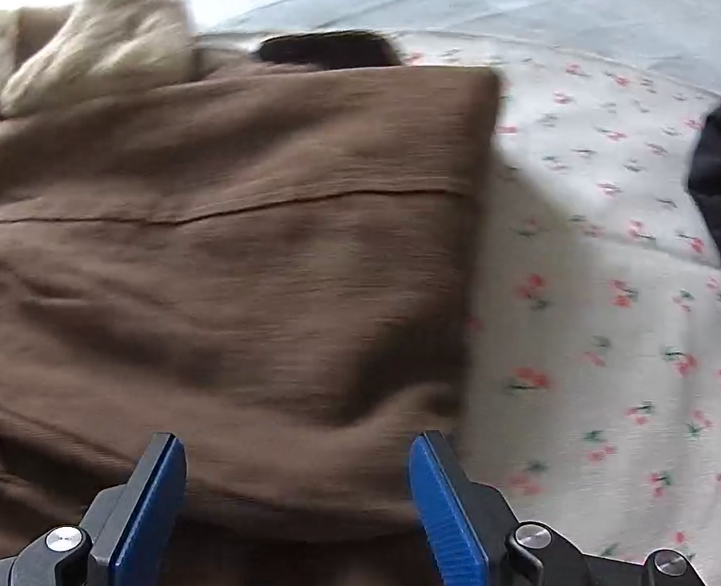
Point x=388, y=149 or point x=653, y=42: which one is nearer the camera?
point x=388, y=149

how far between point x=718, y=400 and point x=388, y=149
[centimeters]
17.8

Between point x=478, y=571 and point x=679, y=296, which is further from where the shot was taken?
point x=679, y=296

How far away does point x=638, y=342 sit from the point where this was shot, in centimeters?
18.4

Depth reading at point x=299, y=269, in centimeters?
17.4

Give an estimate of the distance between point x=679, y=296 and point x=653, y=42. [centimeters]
30.8

